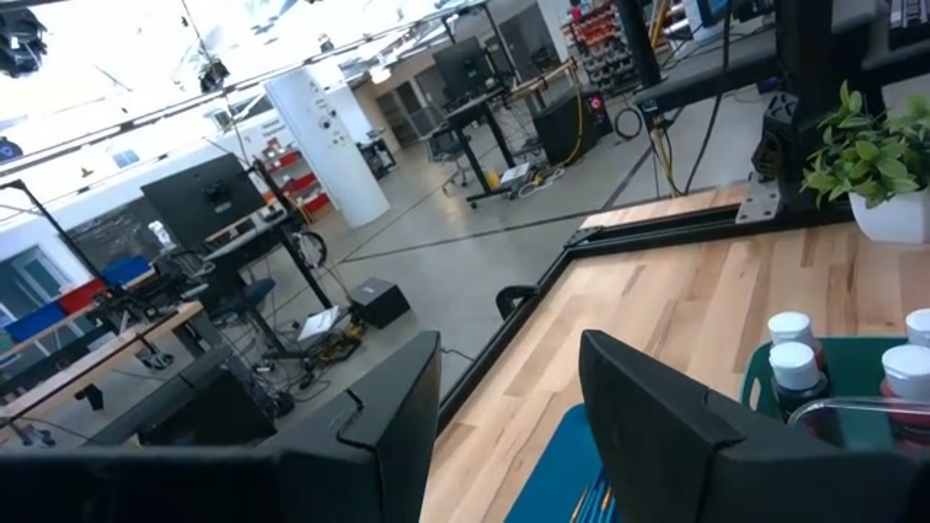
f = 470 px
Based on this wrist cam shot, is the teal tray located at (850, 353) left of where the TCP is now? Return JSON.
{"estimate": false}

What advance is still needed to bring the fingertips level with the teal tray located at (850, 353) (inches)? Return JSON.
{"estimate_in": 8.8}

